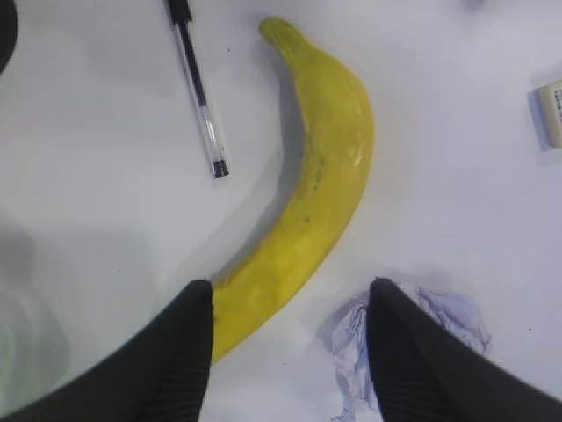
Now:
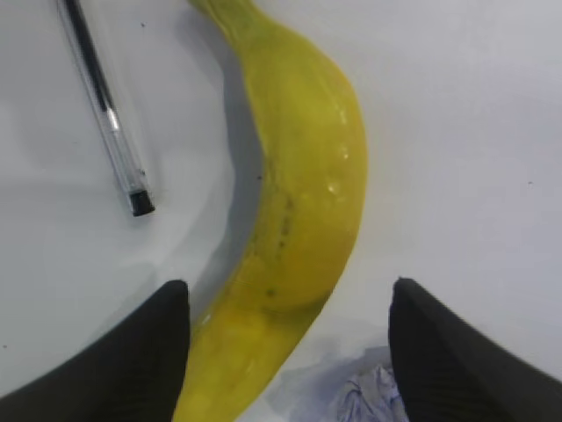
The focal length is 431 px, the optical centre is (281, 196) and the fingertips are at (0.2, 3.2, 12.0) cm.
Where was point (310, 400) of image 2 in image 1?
[330, 319]
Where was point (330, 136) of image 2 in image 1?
[350, 120]
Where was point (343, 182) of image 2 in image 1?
[357, 150]
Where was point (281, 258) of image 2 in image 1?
[315, 197]
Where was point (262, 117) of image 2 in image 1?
[305, 108]
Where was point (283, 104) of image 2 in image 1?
[320, 99]
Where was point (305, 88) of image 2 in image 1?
[335, 89]
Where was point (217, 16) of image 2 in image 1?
[279, 44]
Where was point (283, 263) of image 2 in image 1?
[316, 200]
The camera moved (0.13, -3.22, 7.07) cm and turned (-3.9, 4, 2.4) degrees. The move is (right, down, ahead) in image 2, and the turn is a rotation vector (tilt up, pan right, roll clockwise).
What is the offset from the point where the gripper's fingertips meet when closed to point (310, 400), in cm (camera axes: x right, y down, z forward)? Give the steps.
Same point in image 1: (330, 319)
Lens distortion: small
Without the rotation = (330, 319) rotated by (3.9, -4, -2.4) degrees = (304, 286)
Shift in y = 286 - 400 = -114 px
Pixels from centre = 286 - 196 = 90 px
Depth = (focal length * move down - pixels from centre * move ahead) / shift = (431 * (-3.22) - 90 * 7.07) / (-114) = (-1387.82 - 636.3) / (-114) = -2024.12 / (-114) = 17.8 cm
Right of the camera = (x - centre x) * depth / focal length = (310 - 281) * 17.8 / 431 = 1.2 cm
Down from the camera = (y - centre y) * depth / focal length = (400 - 196) * 17.8 / 431 = 8.4 cm
From the fingertips = (right, down, depth) - fingertips = (1.2, 8.4, 17.8) - (0.2, 3.2, 12.0) = (1.0, 5.2, 5.8) cm
Is that point where the fingertips would close? no
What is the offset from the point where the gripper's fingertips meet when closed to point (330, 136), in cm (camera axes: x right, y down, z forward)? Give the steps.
Same point in image 1: (350, 120)
Lens distortion: small
Without the rotation = (350, 120) rotated by (3.9, -4, -2.4) degrees = (316, 88)
Shift in y = 88 - 136 = -48 px
Pixels from centre = 88 - 196 = -108 px
Depth = (focal length * move down - pixels from centre * move ahead) / shift = (431 * (-3.22) - (-108) * 7.07) / (-48) = (-1387.82 - (-763.56)) / (-48) = -624.26 / (-48) = 13.0 cm
Right of the camera = (x - centre x) * depth / focal length = (330 - 281) * 13.0 / 431 = 1.5 cm
Down from the camera = (y - centre y) * depth / focal length = (136 - 196) * 13.0 / 431 = -1.8 cm
From the fingertips = (right, down, depth) - fingertips = (1.5, -1.8, 13.0) - (0.2, 3.2, 12.0) = (1.3, -5.0, 1.0) cm
Is that point where the fingertips would close? no
